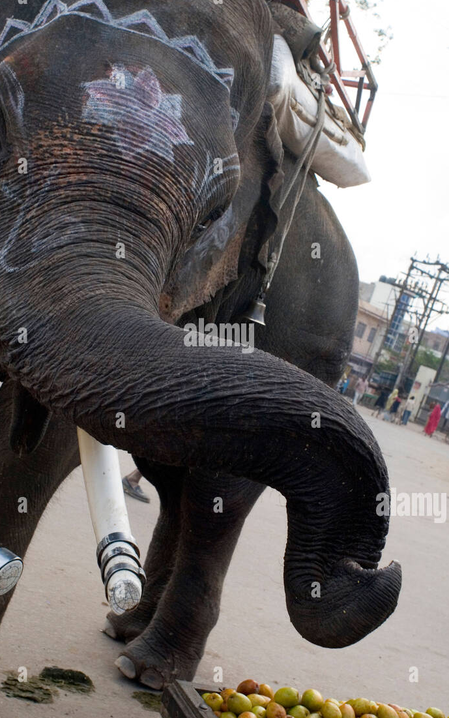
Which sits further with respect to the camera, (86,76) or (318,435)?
(86,76)

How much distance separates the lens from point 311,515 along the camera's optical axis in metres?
1.86

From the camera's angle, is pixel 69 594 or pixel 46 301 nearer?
pixel 46 301

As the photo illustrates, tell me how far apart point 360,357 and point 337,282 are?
179ft

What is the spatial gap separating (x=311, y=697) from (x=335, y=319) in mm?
2201

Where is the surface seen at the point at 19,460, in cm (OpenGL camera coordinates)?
(-67, -33, -288)

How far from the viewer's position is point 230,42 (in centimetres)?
285

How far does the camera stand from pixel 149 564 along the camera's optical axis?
4446 millimetres

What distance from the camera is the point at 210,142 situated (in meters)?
2.61

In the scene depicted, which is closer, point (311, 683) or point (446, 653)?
point (311, 683)

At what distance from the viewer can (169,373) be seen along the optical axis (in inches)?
70.2

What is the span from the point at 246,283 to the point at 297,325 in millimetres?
746

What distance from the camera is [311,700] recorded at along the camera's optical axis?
268 centimetres

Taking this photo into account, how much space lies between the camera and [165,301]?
2792 mm

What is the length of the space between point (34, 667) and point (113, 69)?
2.36 metres

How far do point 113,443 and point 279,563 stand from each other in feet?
15.8

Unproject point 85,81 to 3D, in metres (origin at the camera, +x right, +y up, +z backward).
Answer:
(-0.37, 0.74, -2.34)

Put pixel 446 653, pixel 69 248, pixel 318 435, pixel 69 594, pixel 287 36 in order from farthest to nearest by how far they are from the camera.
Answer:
1. pixel 446 653
2. pixel 69 594
3. pixel 287 36
4. pixel 69 248
5. pixel 318 435

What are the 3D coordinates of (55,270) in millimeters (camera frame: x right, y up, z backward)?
(-404, 211, -2087)

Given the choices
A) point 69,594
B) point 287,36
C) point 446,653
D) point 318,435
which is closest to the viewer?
point 318,435

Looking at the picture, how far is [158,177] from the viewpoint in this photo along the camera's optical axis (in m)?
2.39

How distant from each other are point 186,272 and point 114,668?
1.95 meters

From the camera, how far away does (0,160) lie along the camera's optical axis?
2.38 meters
